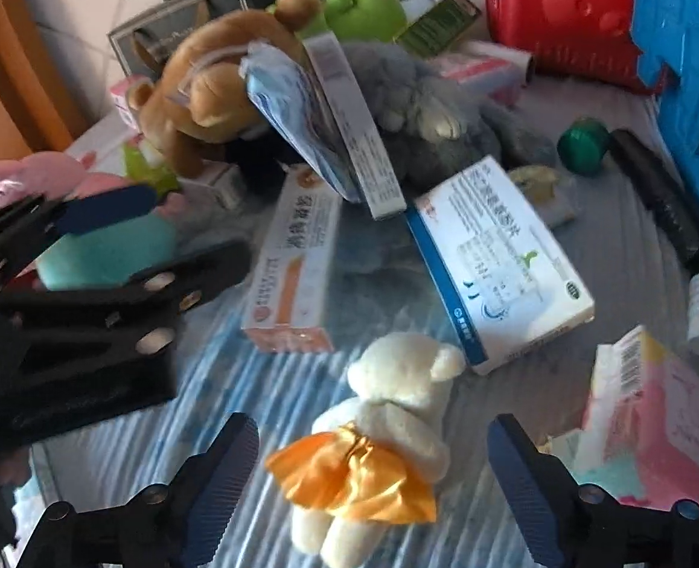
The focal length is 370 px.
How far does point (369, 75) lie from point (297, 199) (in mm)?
98

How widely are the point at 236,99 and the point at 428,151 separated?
0.127 metres

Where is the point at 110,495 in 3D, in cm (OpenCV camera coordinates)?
(-15.8, 13.0, 17.4)

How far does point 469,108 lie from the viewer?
21.5 cm

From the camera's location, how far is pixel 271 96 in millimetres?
184

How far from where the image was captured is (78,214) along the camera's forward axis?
14.5cm

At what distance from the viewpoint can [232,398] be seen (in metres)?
0.201

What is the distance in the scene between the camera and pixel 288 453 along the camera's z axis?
0.153m

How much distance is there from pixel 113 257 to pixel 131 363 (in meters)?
0.175

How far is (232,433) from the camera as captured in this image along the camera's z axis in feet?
0.305

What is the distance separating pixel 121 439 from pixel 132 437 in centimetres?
1.1

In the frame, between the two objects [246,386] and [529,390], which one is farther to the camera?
[246,386]

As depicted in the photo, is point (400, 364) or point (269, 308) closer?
point (400, 364)

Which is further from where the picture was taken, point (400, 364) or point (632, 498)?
point (400, 364)

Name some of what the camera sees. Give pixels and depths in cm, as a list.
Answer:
- orange skirt [380, 449]: 13.9 cm
- orange-striped box [296, 262]: 21.5 cm
- white teddy bear [401, 389]: 15.0 cm
- blue-and-white medicine box [501, 262]: 18.2 cm
- brown plush bear [211, 87]: 19.2 cm

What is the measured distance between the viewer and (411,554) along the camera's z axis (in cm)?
13.4

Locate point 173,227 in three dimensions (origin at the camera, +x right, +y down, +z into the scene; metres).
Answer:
(-0.142, -0.048, 0.275)

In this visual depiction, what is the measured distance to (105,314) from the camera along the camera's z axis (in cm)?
9.3
